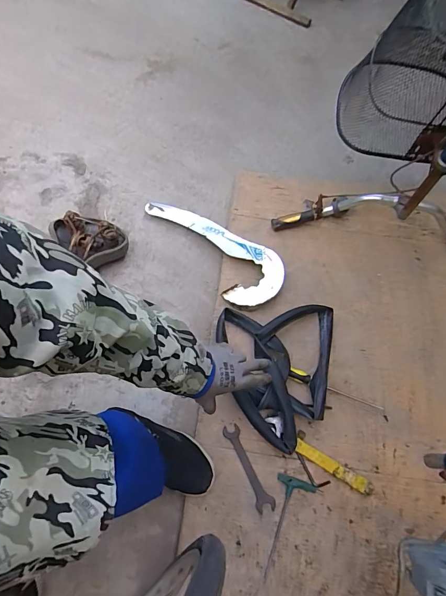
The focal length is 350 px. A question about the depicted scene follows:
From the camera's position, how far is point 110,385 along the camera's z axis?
0.773 meters

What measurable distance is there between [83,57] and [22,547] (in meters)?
1.463

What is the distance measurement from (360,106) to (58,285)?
0.752 metres

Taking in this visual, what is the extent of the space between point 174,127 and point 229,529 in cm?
111.9

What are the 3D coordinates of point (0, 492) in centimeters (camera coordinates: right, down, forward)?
(-18.3, 16.0, 26.9)

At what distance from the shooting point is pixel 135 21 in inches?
55.17

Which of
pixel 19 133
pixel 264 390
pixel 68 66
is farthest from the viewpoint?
pixel 68 66

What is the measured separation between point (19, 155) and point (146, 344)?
0.972 metres

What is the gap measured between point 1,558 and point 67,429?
13.1cm

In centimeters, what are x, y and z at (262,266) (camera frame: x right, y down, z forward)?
(9.5, -7.2, 85.2)

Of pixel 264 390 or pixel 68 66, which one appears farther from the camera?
pixel 68 66

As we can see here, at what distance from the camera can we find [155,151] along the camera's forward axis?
3.560 ft

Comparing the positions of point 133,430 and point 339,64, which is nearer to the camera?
point 133,430

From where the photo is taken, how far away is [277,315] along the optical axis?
2.679ft

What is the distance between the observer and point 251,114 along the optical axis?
3.876 feet

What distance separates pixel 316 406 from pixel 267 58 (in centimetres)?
119.0

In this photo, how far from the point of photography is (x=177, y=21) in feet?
4.618

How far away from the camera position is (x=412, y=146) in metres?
0.736

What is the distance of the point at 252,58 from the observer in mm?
1285

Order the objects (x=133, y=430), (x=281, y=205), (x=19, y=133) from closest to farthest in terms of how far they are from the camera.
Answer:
(x=133, y=430) < (x=281, y=205) < (x=19, y=133)

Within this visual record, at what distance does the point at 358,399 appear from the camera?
74.3 cm

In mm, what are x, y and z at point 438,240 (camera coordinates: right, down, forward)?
(552, -141, 914)

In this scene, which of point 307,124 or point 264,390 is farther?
point 307,124
